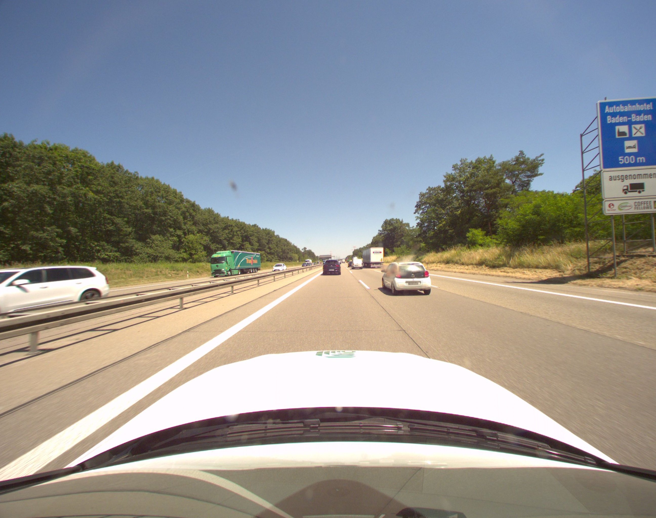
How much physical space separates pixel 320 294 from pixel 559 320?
8160mm

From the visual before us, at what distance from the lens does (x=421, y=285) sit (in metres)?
9.29

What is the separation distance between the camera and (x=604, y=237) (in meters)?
16.5

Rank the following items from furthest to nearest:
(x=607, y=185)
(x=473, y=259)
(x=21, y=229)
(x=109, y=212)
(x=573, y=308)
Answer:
1. (x=109, y=212)
2. (x=21, y=229)
3. (x=473, y=259)
4. (x=607, y=185)
5. (x=573, y=308)

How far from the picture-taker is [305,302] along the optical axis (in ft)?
29.7

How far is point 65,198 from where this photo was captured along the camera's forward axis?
1299 inches

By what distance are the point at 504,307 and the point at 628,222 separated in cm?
1748

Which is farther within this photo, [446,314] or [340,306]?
[340,306]

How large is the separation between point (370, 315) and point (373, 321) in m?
0.88

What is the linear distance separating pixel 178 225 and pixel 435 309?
63.8m

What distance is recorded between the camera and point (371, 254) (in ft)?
150

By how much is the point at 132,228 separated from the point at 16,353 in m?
54.4

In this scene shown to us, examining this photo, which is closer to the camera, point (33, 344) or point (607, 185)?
point (33, 344)

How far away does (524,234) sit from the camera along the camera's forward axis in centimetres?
2474

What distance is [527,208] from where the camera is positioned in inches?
887

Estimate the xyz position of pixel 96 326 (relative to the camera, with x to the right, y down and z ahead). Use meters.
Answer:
(-5.98, 1.73, 6.21)

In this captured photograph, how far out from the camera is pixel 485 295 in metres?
10.1

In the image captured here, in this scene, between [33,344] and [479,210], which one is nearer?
[33,344]

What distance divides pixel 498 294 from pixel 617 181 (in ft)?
32.6

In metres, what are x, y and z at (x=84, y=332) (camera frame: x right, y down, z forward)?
(-5.72, 1.71, 5.66)

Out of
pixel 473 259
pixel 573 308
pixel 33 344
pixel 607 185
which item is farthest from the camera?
pixel 473 259

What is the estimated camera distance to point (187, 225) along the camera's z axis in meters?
59.5

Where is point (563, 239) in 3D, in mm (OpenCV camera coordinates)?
(18264, -1395, 19413)
